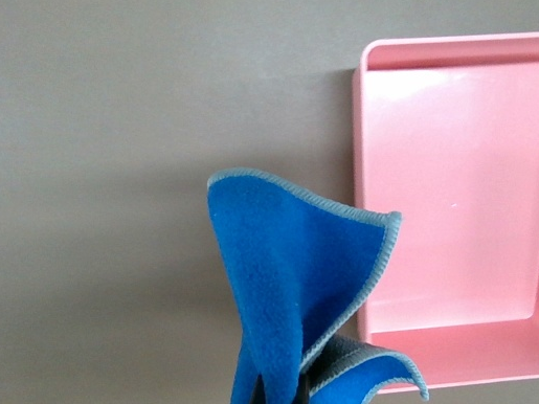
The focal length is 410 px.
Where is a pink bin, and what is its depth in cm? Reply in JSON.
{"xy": [499, 139], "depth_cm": 43.1}
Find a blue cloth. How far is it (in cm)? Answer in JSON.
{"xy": [306, 255], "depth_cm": 18.5}
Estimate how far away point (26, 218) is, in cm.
42.9
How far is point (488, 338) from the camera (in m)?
0.471
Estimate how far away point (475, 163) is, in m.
0.438
